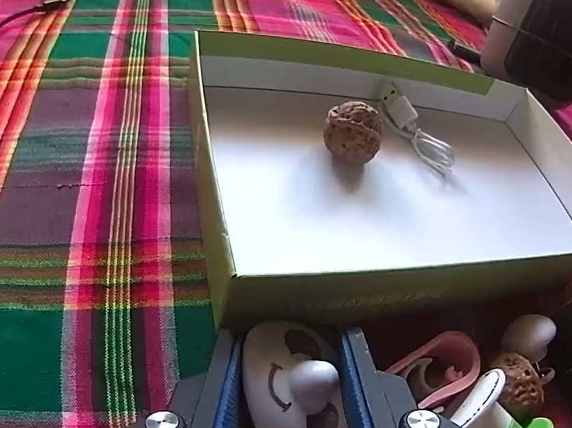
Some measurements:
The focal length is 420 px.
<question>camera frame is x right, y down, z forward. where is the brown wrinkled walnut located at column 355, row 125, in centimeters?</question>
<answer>[3.1, -4.7, 18.4]</answer>
